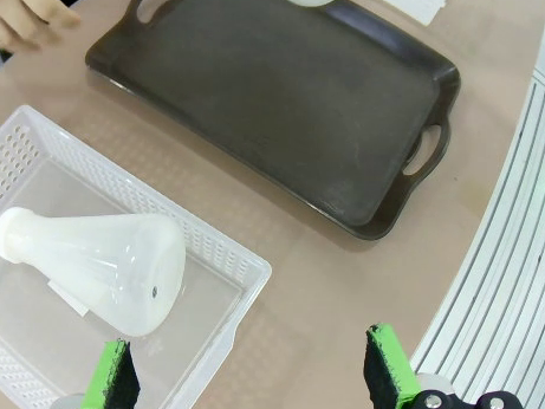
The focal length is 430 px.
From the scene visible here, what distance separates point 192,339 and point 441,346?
1.188 feet

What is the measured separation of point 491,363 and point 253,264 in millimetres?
436

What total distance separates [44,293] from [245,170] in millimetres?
240

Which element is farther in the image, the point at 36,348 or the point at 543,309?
the point at 543,309

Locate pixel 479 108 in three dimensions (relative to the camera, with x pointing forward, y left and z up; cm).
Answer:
(52.3, -27.9, 13.0)

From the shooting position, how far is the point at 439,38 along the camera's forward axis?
56.0cm

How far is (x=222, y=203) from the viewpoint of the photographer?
429 mm

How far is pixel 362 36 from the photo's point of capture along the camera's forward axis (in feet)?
1.748

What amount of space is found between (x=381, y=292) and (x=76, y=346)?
0.990ft

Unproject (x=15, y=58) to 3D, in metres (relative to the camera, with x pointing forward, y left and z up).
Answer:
(0.468, 0.330, 0.197)

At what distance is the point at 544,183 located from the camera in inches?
26.26

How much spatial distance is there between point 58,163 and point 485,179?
49.3 cm

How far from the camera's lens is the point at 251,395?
365 mm

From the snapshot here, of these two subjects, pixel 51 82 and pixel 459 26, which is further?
pixel 459 26

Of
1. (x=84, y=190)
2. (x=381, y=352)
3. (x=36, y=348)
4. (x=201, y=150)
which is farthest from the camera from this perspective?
(x=201, y=150)

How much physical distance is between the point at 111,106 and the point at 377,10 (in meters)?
0.390

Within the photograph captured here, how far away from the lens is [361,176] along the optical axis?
45.6cm

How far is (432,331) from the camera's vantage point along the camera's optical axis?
55.2cm

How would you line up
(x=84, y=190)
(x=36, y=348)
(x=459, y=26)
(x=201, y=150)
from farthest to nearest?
(x=459, y=26), (x=201, y=150), (x=84, y=190), (x=36, y=348)

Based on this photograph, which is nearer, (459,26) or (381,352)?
(381,352)

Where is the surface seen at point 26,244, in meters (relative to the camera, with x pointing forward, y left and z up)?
(0.333, 0.215, -0.033)

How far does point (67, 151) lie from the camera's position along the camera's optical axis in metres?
0.379

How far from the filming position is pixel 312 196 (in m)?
0.440
